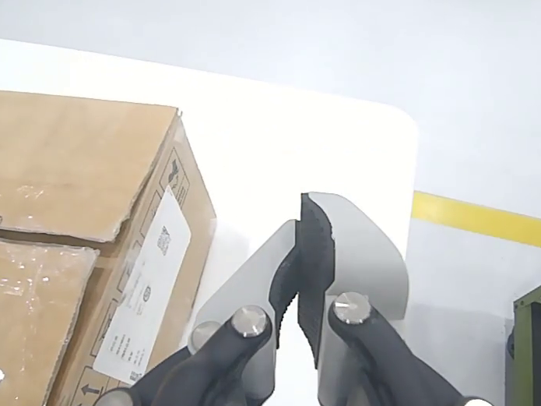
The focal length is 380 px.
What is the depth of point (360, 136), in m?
0.47
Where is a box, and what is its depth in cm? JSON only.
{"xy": [12, 252], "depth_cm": 21.2}
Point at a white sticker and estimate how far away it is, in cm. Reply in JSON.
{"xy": [123, 355], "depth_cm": 24.2}
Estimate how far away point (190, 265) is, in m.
0.34
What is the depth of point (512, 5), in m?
1.69
